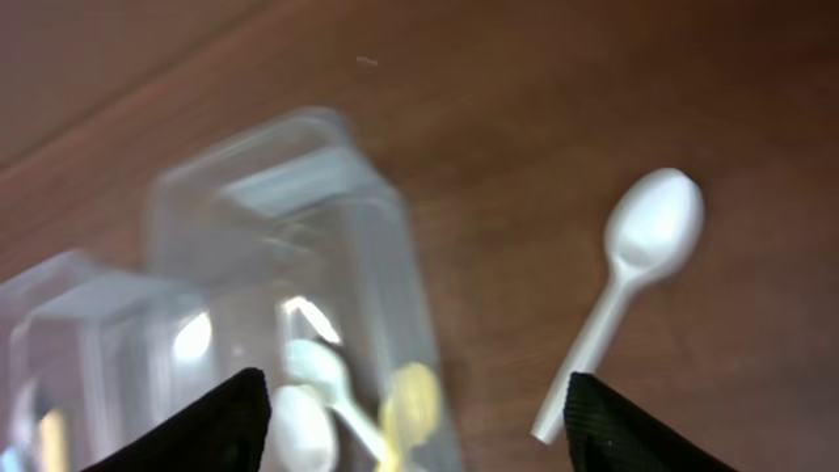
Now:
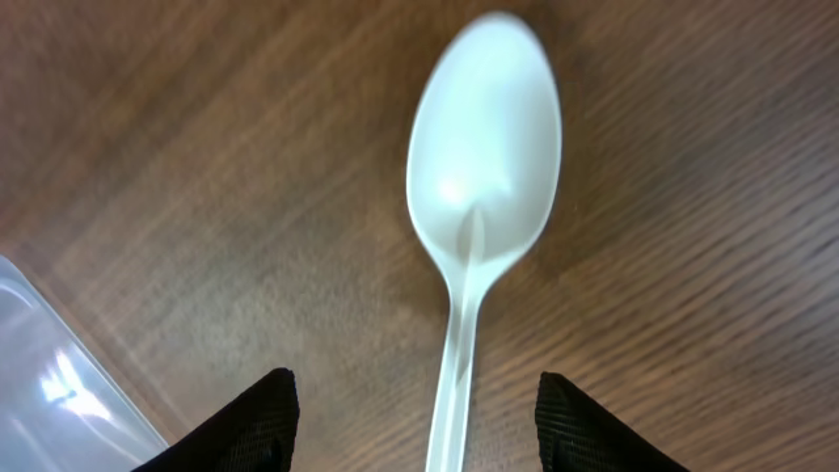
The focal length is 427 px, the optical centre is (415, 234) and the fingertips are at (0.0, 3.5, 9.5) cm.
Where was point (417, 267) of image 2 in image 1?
[596, 259]
